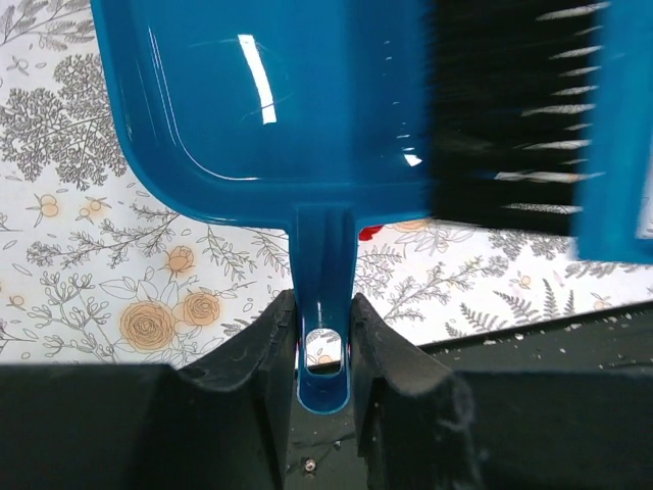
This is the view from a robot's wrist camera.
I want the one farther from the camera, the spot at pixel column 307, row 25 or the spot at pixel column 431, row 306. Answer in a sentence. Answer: Between the spot at pixel column 307, row 25 and the spot at pixel column 431, row 306, the greater distance from the camera belongs to the spot at pixel column 431, row 306.
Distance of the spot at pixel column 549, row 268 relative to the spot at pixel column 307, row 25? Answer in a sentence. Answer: The 3D distance between the spot at pixel column 307, row 25 and the spot at pixel column 549, row 268 comes to 27.7 centimeters.
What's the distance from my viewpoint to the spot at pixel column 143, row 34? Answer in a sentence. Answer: From where the picture was taken, the spot at pixel column 143, row 34 is about 12.0 centimeters away.
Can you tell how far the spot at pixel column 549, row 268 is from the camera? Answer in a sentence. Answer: The spot at pixel column 549, row 268 appears at a camera distance of 32.2 centimeters.
